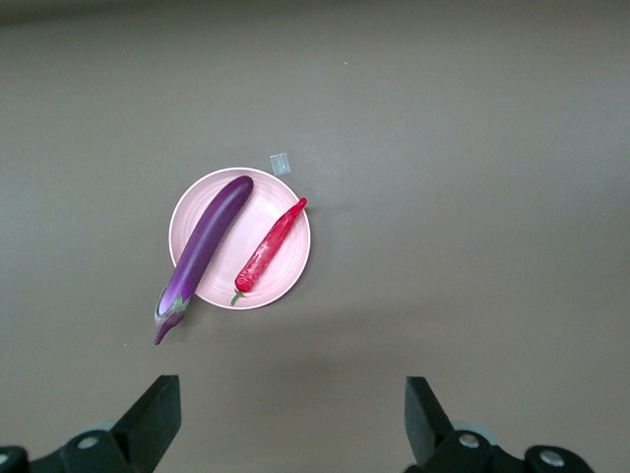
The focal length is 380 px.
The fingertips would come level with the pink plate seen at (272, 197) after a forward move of thirty-nine centimetres.
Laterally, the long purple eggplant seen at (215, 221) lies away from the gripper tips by thirteen centimetres left.
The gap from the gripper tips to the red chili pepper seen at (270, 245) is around thirty-seven centimetres.
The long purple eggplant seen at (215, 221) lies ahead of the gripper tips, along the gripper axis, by thirty-five centimetres.
